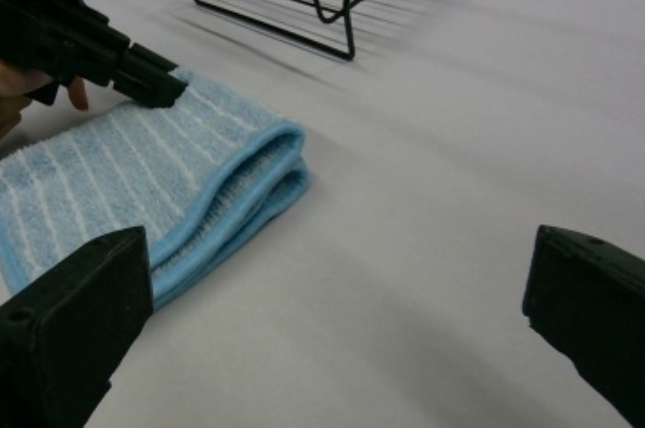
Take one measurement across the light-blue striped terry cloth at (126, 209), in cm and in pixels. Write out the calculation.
Physical size ≈ 14.8 cm
Edges: (2, 274), (293, 123)
Apparent size = sqrt((293 - 2)^2 + (274 - 123)^2) = 328 px
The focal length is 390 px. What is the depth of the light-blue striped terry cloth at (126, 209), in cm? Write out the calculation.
Distance = focal length * physical size / apparent size = 390 * 14.8 / 328 = 17.6 cm
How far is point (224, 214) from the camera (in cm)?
17.3
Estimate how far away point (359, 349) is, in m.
0.147
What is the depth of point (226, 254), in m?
0.181
